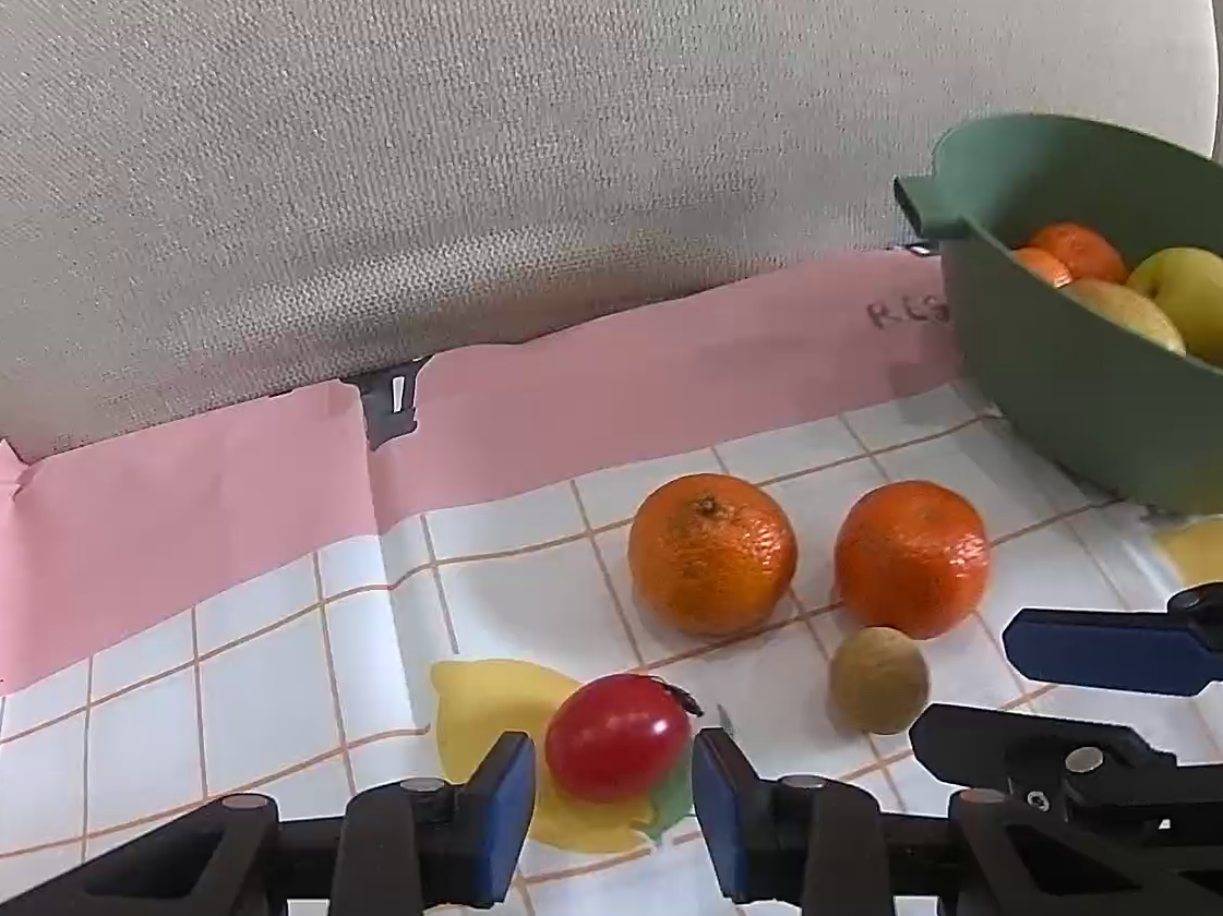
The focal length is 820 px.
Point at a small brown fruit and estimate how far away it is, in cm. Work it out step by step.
Pixel: (878, 679)
Edges: (879, 627), (879, 734)
Span in pixels = 734 − 627 = 107 px
Physical span ≈ 2.8 cm
Distance from the camera = focal length × physical span ÷ span in pixels = 820 × 2.8 ÷ 107 = 21.5 cm
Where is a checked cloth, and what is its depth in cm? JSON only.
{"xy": [195, 688], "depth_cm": 22.9}
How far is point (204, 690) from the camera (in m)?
0.23
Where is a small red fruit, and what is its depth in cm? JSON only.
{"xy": [615, 735], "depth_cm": 18.8}
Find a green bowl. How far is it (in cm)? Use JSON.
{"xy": [1144, 417], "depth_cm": 19.9}
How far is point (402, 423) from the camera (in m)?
0.28
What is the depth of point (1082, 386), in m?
0.21
